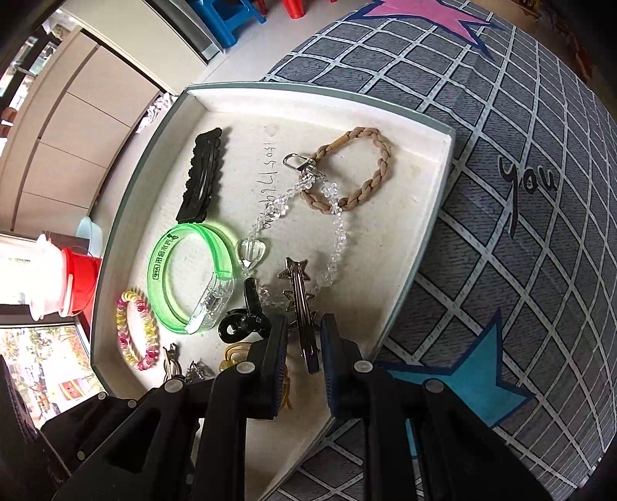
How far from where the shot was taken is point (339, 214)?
0.413ft

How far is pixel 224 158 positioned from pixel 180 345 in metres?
0.146

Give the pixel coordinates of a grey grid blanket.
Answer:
[521, 231]

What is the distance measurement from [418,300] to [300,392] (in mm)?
90

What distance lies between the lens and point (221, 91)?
14.1cm

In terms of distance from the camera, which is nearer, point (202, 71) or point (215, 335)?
point (215, 335)

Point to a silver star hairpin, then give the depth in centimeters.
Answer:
(299,293), 12.7 centimeters

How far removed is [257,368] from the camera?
0.256ft

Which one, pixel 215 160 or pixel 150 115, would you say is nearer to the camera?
pixel 215 160

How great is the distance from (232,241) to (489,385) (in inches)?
7.76

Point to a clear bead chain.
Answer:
(339, 236)

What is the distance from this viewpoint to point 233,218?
5.97 inches

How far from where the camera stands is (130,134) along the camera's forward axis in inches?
42.10

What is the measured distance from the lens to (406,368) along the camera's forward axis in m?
0.120

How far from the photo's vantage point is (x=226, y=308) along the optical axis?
0.481ft

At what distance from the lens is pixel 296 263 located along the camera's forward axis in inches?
5.17

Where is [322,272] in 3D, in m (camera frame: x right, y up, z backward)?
(0.011, -0.005, -0.132)

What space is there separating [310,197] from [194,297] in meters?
0.105

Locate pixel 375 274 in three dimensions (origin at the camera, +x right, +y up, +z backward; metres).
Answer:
(0.040, -0.006, -0.125)

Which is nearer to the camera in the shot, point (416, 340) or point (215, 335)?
point (416, 340)
